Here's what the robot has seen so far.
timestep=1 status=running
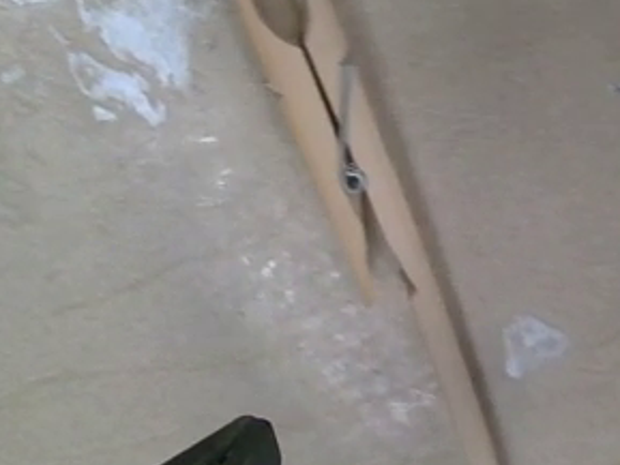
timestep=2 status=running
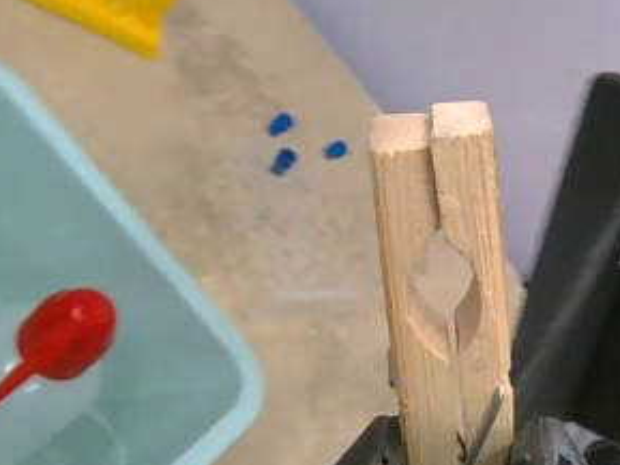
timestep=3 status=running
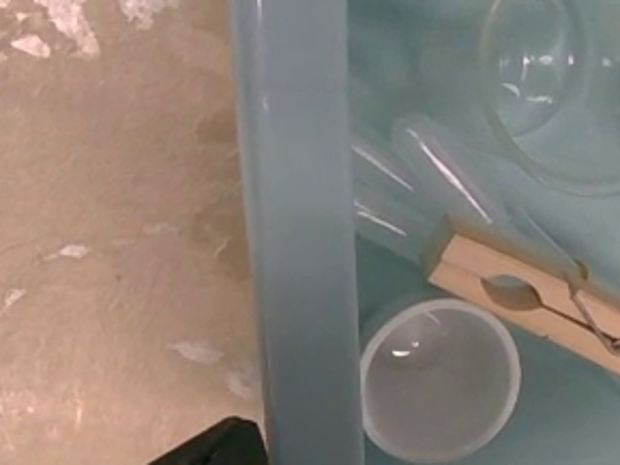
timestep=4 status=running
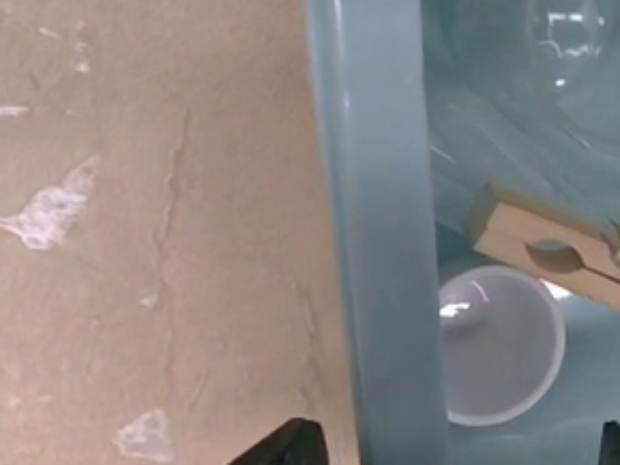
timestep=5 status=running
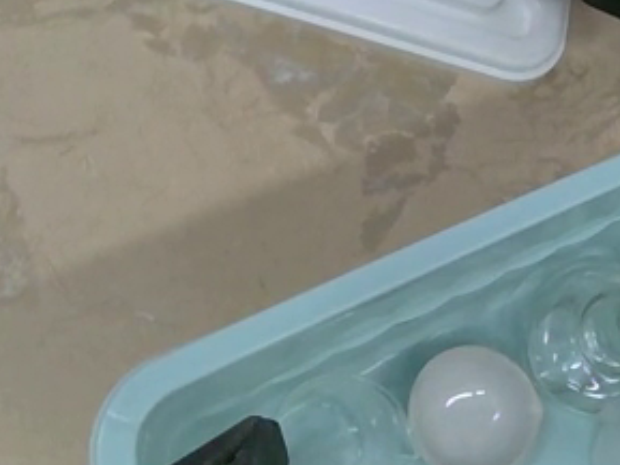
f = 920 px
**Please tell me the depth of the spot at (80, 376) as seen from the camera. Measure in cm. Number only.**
43.2

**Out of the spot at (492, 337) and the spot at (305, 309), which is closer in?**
spot at (305, 309)

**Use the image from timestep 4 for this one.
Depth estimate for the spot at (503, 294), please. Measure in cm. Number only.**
24.3

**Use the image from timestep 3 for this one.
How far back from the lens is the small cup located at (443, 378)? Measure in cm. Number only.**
25.9

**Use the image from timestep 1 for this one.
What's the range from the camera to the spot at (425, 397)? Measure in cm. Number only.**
22.7

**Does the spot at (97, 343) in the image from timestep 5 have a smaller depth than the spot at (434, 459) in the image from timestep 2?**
No

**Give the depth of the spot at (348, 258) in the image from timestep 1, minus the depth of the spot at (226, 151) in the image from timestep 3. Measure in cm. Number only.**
-5.7

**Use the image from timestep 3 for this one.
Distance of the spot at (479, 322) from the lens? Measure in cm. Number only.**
24.9

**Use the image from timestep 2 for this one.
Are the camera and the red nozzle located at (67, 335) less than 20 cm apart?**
No

